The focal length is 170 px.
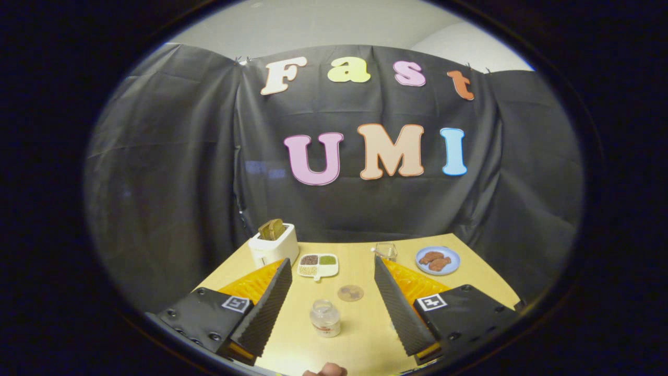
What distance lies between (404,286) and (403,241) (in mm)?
761

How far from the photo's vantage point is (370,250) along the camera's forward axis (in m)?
0.707

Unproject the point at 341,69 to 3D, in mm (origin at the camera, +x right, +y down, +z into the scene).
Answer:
(14, -794, 695)

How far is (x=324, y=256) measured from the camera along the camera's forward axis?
0.636 m

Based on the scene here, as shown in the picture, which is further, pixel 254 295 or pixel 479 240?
pixel 479 240

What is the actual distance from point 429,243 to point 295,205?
0.728 metres

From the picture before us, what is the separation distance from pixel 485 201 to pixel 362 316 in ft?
3.449

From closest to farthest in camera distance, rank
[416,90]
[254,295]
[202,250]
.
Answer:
[254,295], [202,250], [416,90]

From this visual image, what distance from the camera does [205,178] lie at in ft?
2.151

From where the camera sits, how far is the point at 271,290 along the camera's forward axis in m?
0.086

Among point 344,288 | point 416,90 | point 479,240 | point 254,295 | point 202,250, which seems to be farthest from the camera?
point 479,240

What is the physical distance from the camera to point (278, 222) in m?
0.609

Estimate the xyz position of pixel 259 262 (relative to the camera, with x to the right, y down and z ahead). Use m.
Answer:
(-0.273, 0.269, 0.501)

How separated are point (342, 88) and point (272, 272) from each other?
0.949m

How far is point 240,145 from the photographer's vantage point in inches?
31.36

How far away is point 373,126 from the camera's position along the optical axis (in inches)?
31.09

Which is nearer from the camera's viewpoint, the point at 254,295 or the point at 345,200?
the point at 254,295

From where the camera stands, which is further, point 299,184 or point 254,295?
point 299,184

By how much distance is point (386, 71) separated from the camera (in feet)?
2.267

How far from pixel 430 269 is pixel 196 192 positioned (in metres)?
1.069

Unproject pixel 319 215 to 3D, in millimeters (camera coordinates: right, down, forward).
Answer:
(-105, 132, 918)

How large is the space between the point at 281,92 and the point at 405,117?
2.290ft

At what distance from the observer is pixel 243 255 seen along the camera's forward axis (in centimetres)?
65.8
